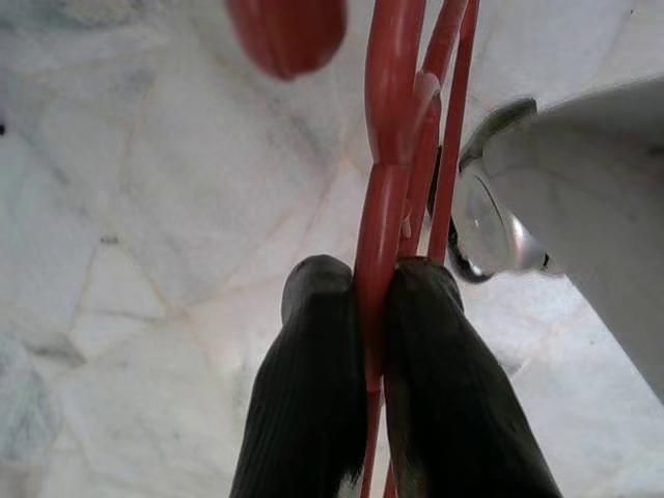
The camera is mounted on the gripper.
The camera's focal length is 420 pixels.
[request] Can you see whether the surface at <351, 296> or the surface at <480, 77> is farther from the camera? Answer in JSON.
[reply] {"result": "surface at <480, 77>"}
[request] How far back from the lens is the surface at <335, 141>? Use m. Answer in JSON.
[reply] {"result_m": 0.593}
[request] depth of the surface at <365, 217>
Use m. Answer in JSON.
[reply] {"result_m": 0.079}
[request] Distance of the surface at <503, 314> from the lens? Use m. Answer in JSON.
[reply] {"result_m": 0.599}
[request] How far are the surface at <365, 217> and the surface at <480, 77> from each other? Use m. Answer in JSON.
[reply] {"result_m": 0.549}
